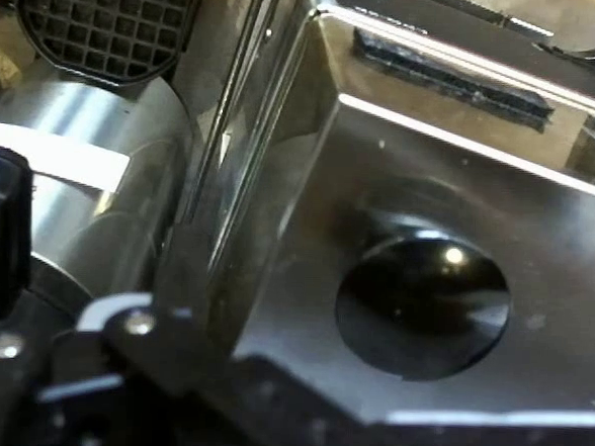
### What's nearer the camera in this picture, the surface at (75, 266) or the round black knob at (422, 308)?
the round black knob at (422, 308)

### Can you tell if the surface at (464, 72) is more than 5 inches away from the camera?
yes

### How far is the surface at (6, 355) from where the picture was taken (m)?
0.104 meters

